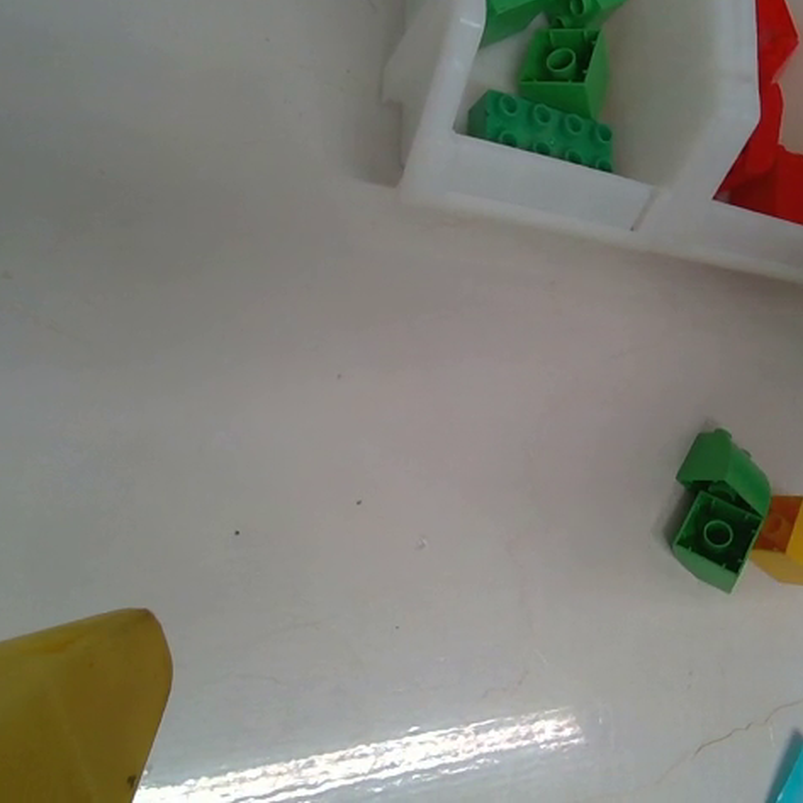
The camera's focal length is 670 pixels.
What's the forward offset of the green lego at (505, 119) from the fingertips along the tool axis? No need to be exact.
Looking down the gripper's axis, the fingertips are behind the green lego at (505, 119) by 0.23 metres.
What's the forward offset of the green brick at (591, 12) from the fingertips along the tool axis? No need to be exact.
Looking down the gripper's axis, the fingertips are behind the green brick at (591, 12) by 0.27 metres.
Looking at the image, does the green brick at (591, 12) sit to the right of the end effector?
Yes
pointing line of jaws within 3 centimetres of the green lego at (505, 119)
No
